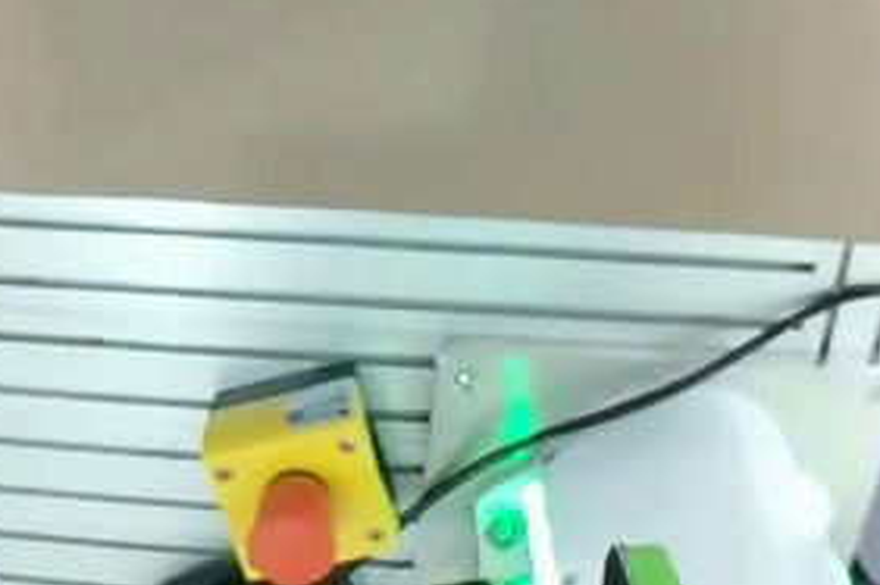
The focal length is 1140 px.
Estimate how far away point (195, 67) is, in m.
0.351
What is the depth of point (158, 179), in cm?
36.7
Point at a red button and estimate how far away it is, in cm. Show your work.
Location: (295, 508)
Edge pixels: (252, 531), (333, 531)
Apparent size = 333 - 252 = 81 px
True size: about 3.4 cm
Depth = focal length * true size / apparent size = 1140 * 3.4 / 81 = 47.9 cm
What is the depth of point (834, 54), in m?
0.335
